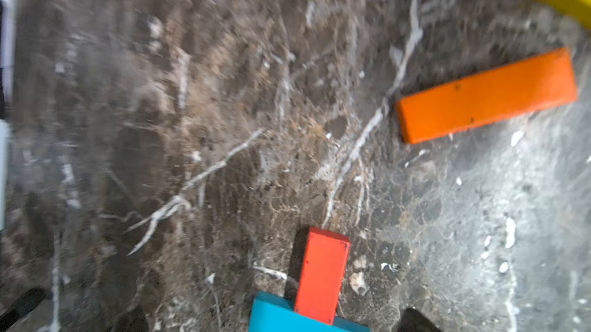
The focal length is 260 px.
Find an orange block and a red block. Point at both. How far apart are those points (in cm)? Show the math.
Orange block: pixel (533, 84), depth ≈ 14.9 cm
Red block: pixel (327, 246), depth ≈ 18.5 cm
Difference across the image ≈ 14.8 cm
Depth difference = 18.5 − 14.9 = 3.6 cm
Straight-line distance = √(difference across the image² + depth difference²) = √(14.8² + 3.6²) = 15.2 cm
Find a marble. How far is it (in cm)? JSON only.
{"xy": [210, 78], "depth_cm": 21.2}
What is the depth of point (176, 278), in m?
0.23
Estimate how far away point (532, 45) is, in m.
0.16
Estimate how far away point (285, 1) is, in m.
0.19
